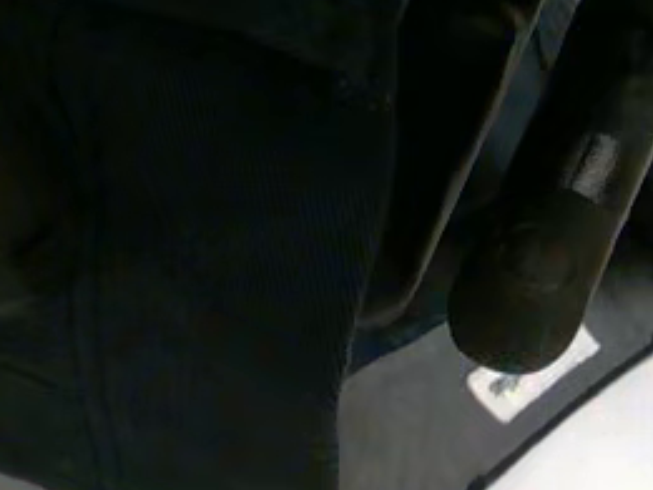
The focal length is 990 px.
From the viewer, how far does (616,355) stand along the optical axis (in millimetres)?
335

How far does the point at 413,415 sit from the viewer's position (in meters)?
0.253

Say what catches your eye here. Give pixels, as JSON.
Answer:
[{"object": "white label", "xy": [521, 380]}]

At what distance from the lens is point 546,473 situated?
27.7 cm

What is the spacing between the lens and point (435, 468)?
24.8 centimetres
